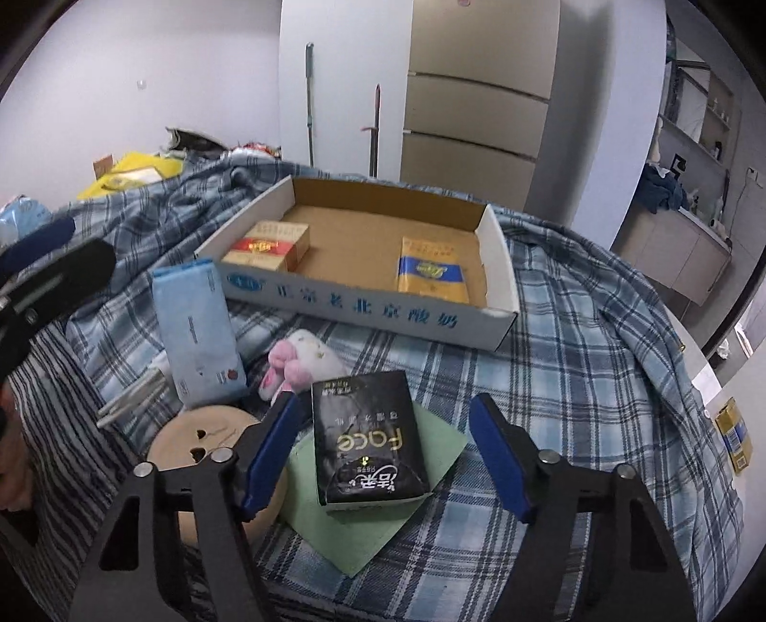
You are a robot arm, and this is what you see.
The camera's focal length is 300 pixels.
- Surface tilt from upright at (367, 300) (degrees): 5 deg
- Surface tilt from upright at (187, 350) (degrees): 47 deg
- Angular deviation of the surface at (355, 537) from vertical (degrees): 84 deg
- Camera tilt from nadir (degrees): 46 deg
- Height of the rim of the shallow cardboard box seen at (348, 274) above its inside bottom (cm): 3.9 centimetres
